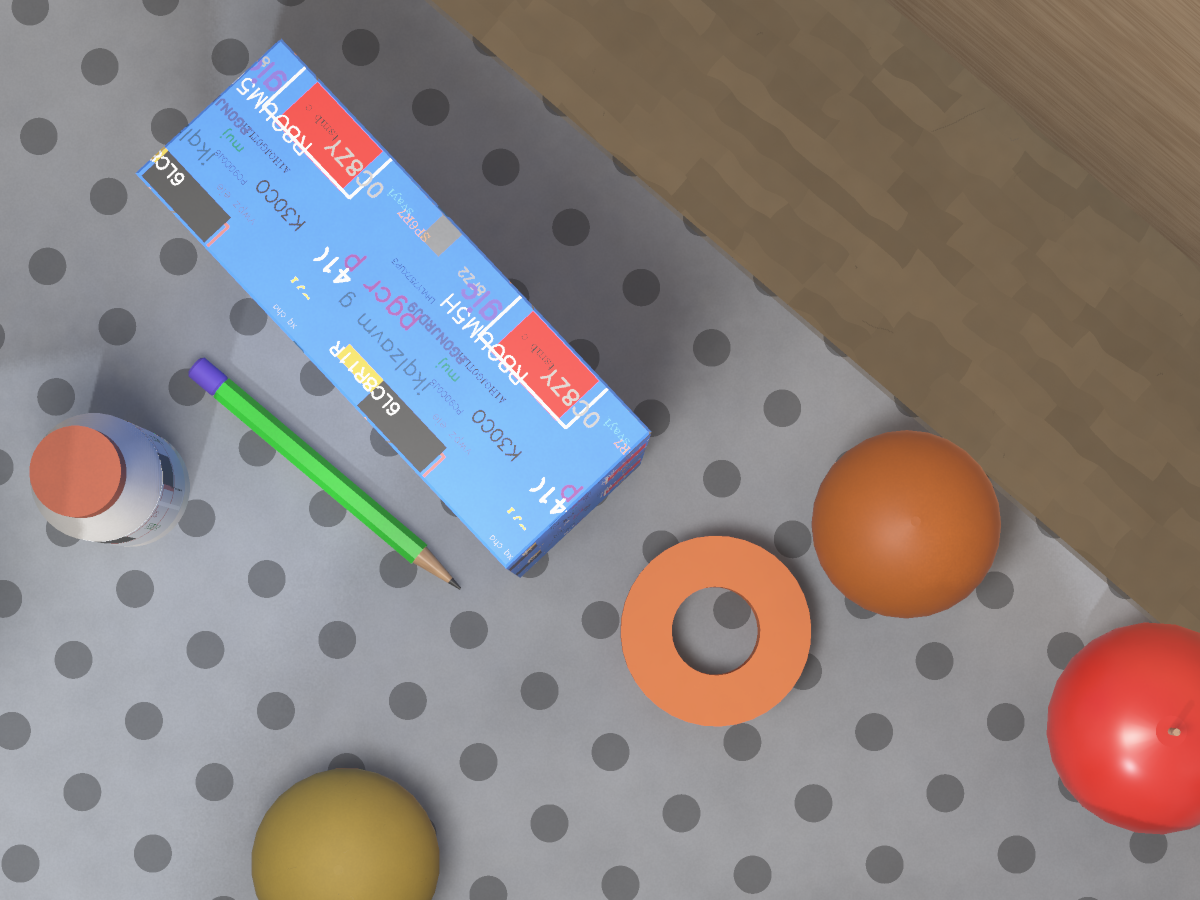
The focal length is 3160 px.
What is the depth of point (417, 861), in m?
1.099
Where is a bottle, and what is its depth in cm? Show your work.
Position in the image: (108, 481)
Edge pixels: (87, 540), (131, 423)
Size in the image = sqrt((131 - 87)**2 + (540 - 423)**2) = 125 px
Real size ~ 4.2 cm
Depth = focal length * real size / size in the image = 3160 * 4.2 / 125 = 106.2 cm
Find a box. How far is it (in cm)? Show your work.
Position in the image: (398, 308)
Edge pixels: (326, 376), (470, 241)
Size in the image = sqrt((470 - 326)**2 + (376 - 241)**2) = 197 px
Real size ~ 6.0 cm
Depth = focal length * real size / size in the image = 3160 * 6.0 / 197 = 96.2 cm
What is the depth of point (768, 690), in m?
1.137
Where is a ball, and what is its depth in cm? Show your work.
Position in the image: (906, 524)
Edge pixels: (840, 458), (972, 591)
Size in the image = sqrt((972 - 840)**2 + (591 - 458)**2) = 187 px
Real size ~ 6.6 cm
Depth = focal length * real size / size in the image = 3160 * 6.6 / 187 = 111.5 cm
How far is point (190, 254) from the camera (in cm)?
116.4
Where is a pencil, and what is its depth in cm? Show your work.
Position in the image: (317, 468)
Edge pixels: (194, 365), (460, 588)
Size in the image = sqrt((460 - 194)**2 + (588 - 365)**2) = 347 px
Real size ~ 12.7 cm
Depth = focal length * real size / size in the image = 3160 * 12.7 / 347 = 115.7 cm
